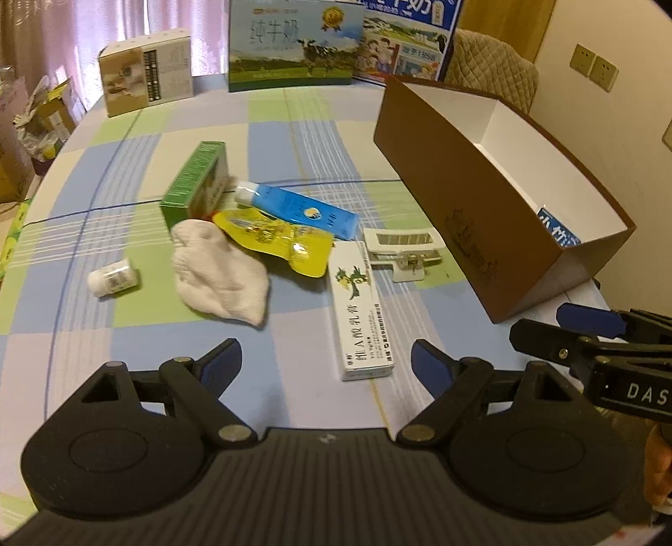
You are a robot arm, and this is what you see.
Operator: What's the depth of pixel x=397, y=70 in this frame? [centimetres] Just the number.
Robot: 59.3
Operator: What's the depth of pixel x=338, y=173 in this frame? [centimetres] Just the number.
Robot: 39.4
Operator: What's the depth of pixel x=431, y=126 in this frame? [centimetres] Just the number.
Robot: 31.7
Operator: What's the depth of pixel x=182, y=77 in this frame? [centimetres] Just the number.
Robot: 45.4
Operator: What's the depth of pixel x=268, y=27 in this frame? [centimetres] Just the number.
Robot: 43.9
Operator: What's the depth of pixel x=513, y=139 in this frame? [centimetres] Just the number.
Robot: 44.2
